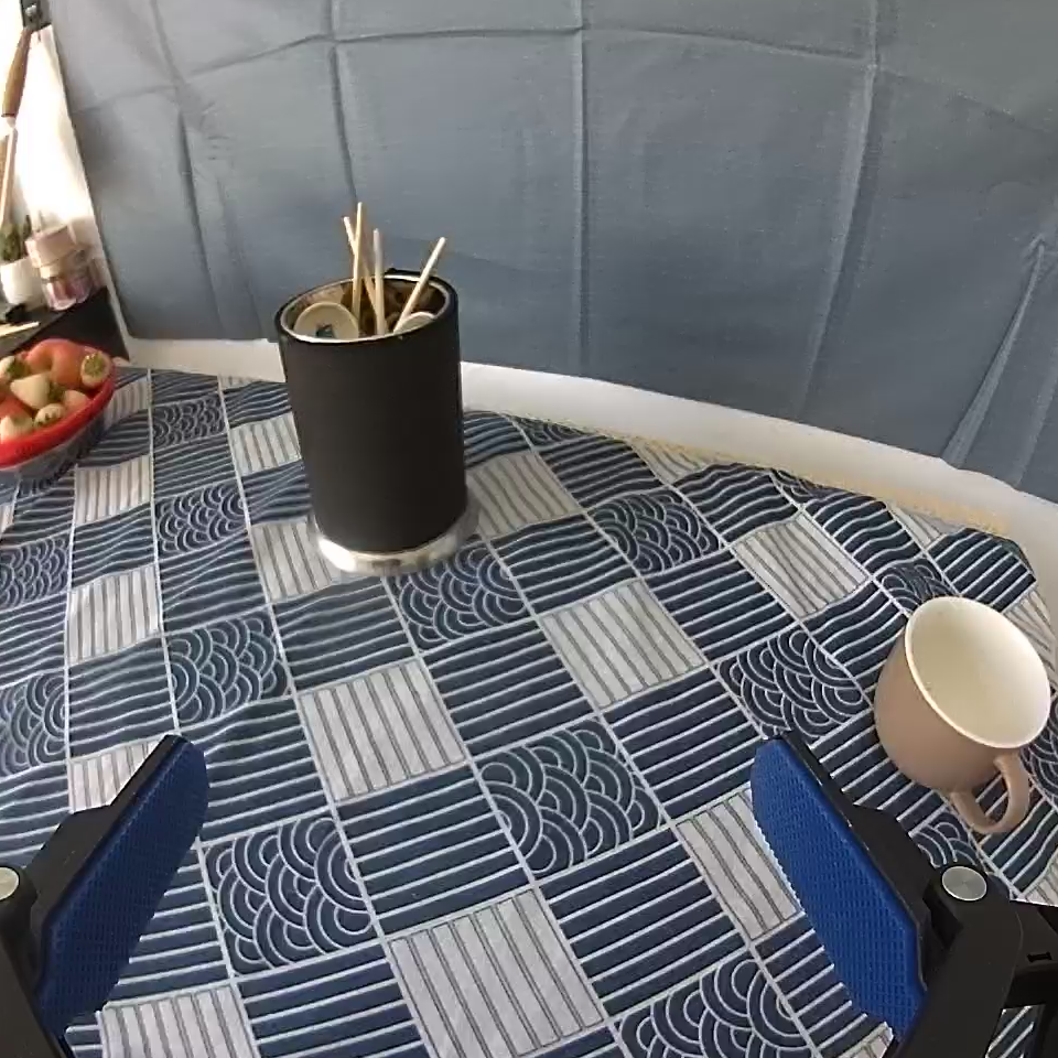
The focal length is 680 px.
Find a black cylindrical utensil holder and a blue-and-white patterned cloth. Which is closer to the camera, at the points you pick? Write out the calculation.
Black cylindrical utensil holder: at (377, 407), depth ≈ 36.4 cm
Blue-and-white patterned cloth: at (482, 954), depth ≈ 26.4 cm
Depths: 26.4 < 36.4
Closer to the camera: blue-and-white patterned cloth
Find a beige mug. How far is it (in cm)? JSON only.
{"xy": [965, 686], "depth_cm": 30.4}
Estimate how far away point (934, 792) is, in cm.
29.5
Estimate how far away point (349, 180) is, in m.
0.529
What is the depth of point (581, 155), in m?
0.449
